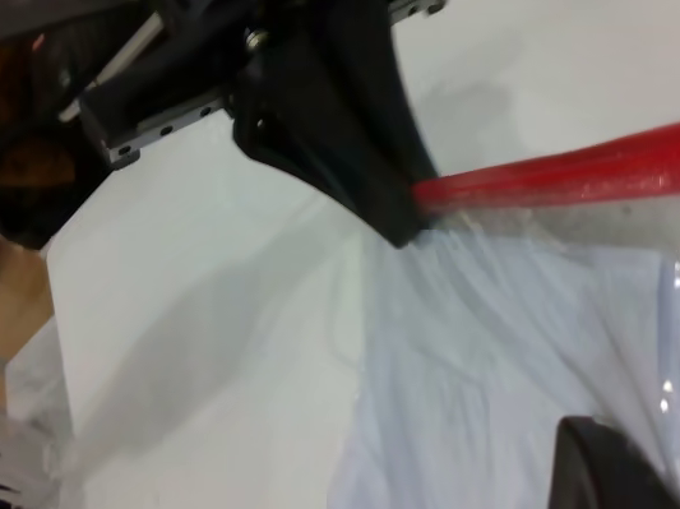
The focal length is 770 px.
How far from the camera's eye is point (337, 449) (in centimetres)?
41.7

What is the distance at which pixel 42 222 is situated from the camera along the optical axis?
5.606ft

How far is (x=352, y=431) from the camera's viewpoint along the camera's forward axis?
0.411 meters

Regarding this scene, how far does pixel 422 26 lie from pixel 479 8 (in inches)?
1.81

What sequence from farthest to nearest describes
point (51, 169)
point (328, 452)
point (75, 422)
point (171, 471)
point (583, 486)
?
point (51, 169) → point (75, 422) → point (171, 471) → point (328, 452) → point (583, 486)

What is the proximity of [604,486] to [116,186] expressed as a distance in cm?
71.2

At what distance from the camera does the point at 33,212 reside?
5.514 feet

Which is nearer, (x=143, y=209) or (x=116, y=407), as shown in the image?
(x=116, y=407)

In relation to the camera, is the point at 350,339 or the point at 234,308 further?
the point at 234,308

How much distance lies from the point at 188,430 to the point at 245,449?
0.061 meters

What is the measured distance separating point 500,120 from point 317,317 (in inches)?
6.34

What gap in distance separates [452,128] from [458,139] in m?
0.012

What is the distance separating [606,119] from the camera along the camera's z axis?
1.345 feet

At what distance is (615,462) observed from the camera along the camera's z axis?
106 millimetres

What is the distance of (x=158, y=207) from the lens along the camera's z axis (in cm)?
68.1

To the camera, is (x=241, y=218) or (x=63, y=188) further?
(x=63, y=188)

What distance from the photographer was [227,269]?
0.566 m

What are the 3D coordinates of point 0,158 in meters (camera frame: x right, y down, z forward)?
(-0.657, -0.185, 1.498)

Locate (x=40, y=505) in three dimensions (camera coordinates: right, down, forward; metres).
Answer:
(-0.427, 0.358, 1.103)

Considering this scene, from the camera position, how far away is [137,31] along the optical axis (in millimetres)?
1167

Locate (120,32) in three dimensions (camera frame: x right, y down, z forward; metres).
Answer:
(-0.331, -0.335, 1.172)

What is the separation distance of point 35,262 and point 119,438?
83.81 inches

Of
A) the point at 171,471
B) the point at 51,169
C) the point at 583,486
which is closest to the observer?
the point at 583,486
